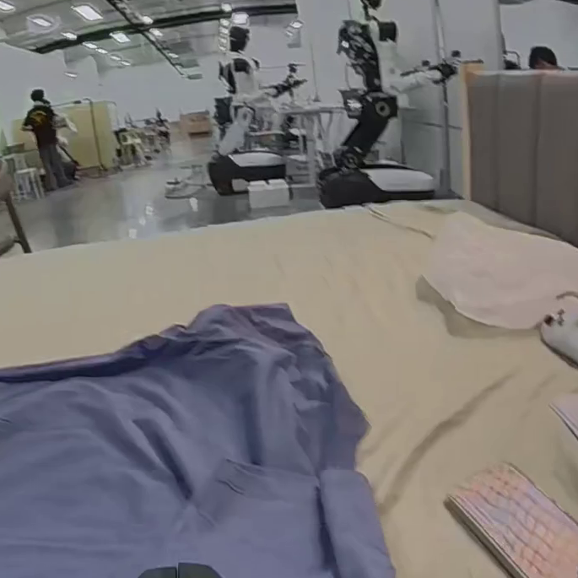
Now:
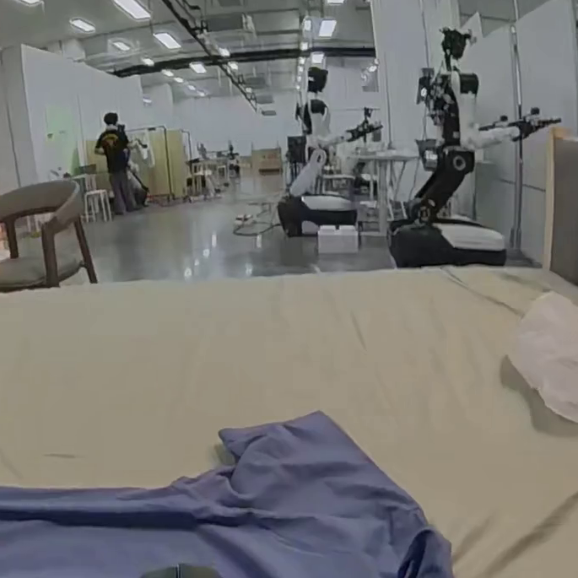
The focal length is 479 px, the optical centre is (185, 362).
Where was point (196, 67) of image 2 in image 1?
[118, 36]
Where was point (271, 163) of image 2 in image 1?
[200, 126]
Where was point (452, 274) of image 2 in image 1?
[373, 210]
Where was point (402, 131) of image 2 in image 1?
[326, 83]
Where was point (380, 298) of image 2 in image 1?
[302, 236]
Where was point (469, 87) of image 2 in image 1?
[388, 34]
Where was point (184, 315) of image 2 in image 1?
[114, 270]
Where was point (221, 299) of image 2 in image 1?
[150, 252]
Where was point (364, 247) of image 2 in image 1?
[295, 199]
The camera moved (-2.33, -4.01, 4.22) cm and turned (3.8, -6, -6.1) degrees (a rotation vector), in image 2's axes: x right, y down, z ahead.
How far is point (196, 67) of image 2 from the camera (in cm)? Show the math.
Same point in image 1: (118, 36)
Lens distortion: too large to triangulate
Estimated depth: about 684.8 cm
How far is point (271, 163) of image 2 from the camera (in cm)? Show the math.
Same point in image 1: (200, 126)
Lens distortion: too large to triangulate
Estimated depth: about 688.5 cm
